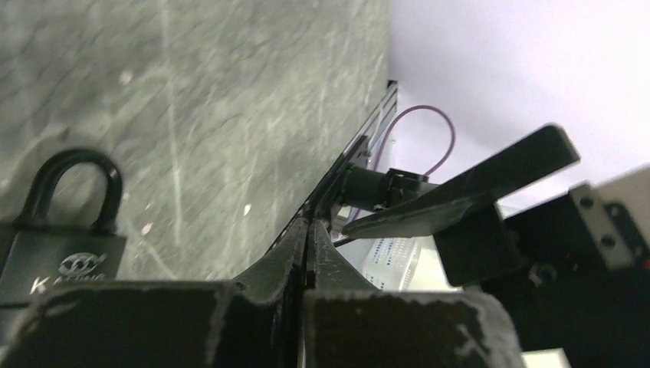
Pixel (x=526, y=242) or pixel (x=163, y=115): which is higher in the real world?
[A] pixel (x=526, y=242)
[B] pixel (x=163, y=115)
[A]
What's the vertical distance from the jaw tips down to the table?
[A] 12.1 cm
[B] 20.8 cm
[A]
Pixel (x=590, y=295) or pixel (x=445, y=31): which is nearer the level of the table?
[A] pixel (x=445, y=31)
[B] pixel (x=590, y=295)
[A]
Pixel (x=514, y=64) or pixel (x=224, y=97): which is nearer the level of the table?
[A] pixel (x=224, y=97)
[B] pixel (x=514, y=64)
[A]
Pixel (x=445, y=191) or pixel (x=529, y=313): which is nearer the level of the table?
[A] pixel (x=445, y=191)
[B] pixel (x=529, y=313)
[A]
